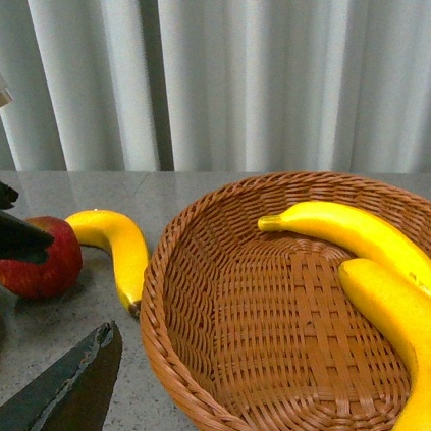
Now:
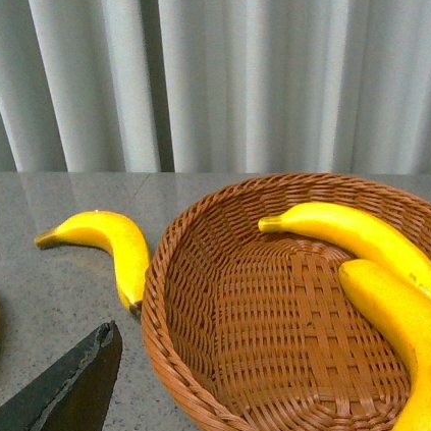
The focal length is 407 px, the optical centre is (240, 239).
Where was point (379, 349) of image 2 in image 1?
[379, 349]
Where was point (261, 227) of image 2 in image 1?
[260, 226]
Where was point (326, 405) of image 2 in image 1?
[326, 404]
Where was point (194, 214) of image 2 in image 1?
[193, 213]
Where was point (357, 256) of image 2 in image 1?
[357, 255]
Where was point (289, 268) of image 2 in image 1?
[289, 267]
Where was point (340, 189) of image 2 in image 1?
[340, 187]
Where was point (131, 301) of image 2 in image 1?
[130, 300]
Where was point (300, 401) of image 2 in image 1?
[299, 401]
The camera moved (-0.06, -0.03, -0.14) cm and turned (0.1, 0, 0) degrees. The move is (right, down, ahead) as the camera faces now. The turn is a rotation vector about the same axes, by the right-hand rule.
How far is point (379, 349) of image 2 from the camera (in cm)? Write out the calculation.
Same point in image 1: (379, 349)
Lens distortion: small
Without the rotation = (379, 349) rotated by (-0.1, 0, 0) degrees = (379, 350)
Parallax in y = 350 - 349 = 1 px, too small to triangulate
Depth ≈ 29.2 cm
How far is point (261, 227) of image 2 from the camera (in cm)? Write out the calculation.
Same point in image 1: (260, 226)
Lens distortion: small
Without the rotation = (260, 226) rotated by (-0.1, 0, 0) degrees = (260, 227)
Parallax in x = 260 - 261 = -1 px, too small to triangulate
Depth ≈ 40.9 cm
